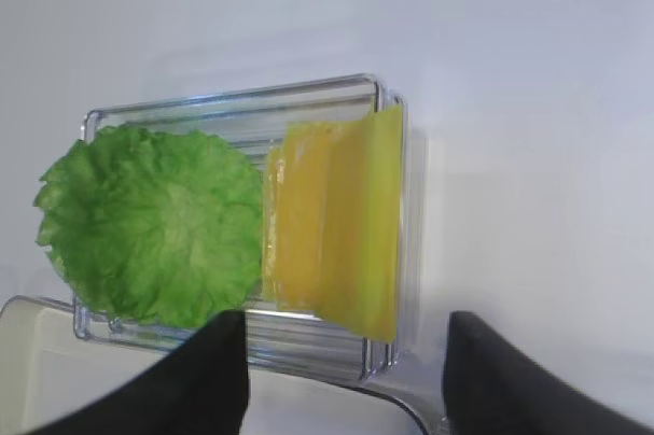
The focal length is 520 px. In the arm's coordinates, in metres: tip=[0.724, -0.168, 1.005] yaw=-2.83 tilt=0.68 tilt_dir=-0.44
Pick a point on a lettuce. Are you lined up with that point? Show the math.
Lettuce: at (151, 232)
Going straight down, the gripper lands at: (510, 312)
Offset right in the picture ~ -0.206 m
Offset up in the picture ~ 0.043 m
Picture right, in the arm's axes = (cos(yaw), sin(yaw)) = (cos(-2.83), sin(-2.83)) = (-0.952, -0.307)
Picture up, in the arm's axes = (-sin(yaw), cos(yaw)) = (0.307, -0.952)
Move = offset right * picture right + offset up * picture up = -0.206 * (-0.952, -0.307) + 0.043 * (0.307, -0.952) = (0.209, 0.022) m
Target = tip + move = (0.724, -0.168) + (0.209, 0.022) = (0.933, -0.146) m
Length of the move = sqrt(0.209**2 + 0.022**2) = 0.210 m
Lined up (within 0.02 m)? 0.210 >= 0.02, so no
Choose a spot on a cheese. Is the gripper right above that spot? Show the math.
Cheese: at (333, 236)
Going straight down, the gripper lands at: (510, 312)
Offset right in the picture ~ -0.073 m
Offset up in the picture ~ 0.036 m
Picture right, in the arm's axes = (cos(yaw), sin(yaw)) = (cos(-2.83), sin(-2.83)) = (-0.952, -0.307)
Picture up, in the arm's axes = (-sin(yaw), cos(yaw)) = (0.307, -0.952)
Move = offset right * picture right + offset up * picture up = -0.073 * (-0.952, -0.307) + 0.036 * (0.307, -0.952) = (0.081, -0.012) m
Target = tip + move = (0.724, -0.168) + (0.081, -0.012) = (0.805, -0.180) m
Length of the move = sqrt(0.081**2 + (-0.012)**2) = 0.082 m
Lined up (within 0.02 m)? 0.082 >= 0.02, so no
